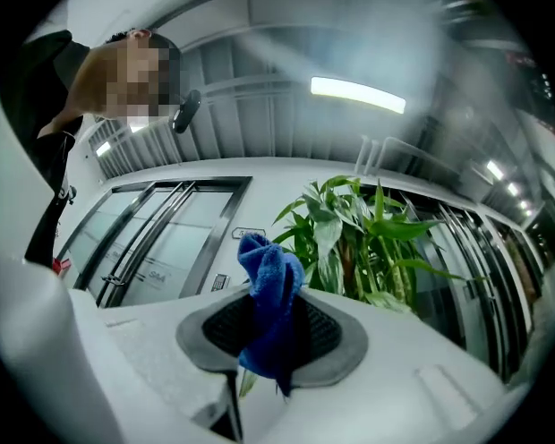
Is the plant seen at (373, 243) more than 0.7 ft from where the picture was taken? -> Yes
Which is the more distant of the spot at pixel (306, 241) and the spot at pixel (213, 157)? -> The spot at pixel (213, 157)
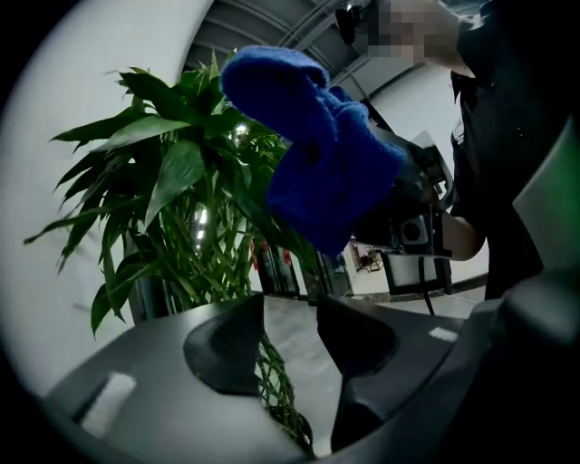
Is the spot at pixel (389, 239) more than 0.2 ft from where the picture was taken? -> Yes
